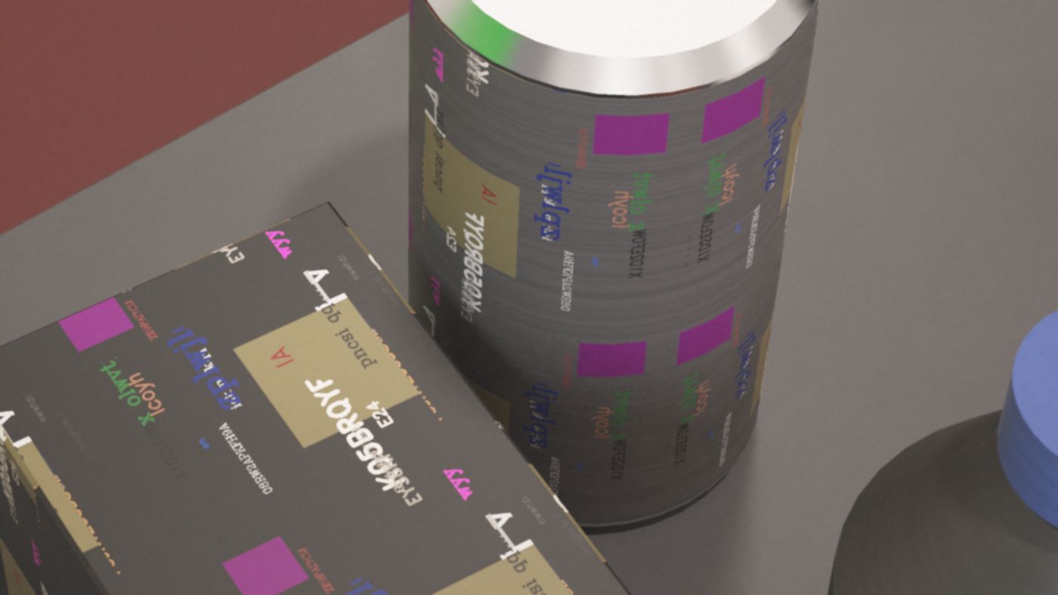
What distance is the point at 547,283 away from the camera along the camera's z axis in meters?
0.502

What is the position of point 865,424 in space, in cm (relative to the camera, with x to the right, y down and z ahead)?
(6.3, 2.4, 57.5)

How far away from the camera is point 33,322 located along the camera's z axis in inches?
23.01

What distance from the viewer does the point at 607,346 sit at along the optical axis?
513 mm

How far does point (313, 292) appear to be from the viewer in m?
0.492

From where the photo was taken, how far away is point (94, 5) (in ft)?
4.996

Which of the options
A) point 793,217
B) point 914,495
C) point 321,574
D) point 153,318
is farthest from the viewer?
point 793,217

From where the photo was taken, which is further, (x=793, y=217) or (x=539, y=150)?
(x=793, y=217)

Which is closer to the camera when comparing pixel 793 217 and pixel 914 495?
pixel 914 495

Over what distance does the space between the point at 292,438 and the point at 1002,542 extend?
0.125 m

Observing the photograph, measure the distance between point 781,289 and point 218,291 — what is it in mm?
143

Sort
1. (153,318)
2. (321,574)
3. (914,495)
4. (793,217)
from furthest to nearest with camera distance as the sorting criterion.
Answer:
(793,217) > (153,318) > (321,574) > (914,495)

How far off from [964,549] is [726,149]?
102mm

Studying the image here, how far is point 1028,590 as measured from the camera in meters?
0.395

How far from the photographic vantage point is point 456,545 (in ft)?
1.516

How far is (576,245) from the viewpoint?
1.618ft

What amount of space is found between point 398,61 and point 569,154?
160 millimetres

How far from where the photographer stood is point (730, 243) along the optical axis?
19.81 inches

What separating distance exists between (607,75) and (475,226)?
1.86 inches

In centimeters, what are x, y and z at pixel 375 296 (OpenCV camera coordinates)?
(-2.5, 0.0, 49.2)

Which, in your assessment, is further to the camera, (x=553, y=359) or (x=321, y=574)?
(x=553, y=359)

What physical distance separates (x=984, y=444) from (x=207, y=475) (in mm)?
126

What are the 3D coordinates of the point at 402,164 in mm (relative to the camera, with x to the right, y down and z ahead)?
(-25, -27, 613)
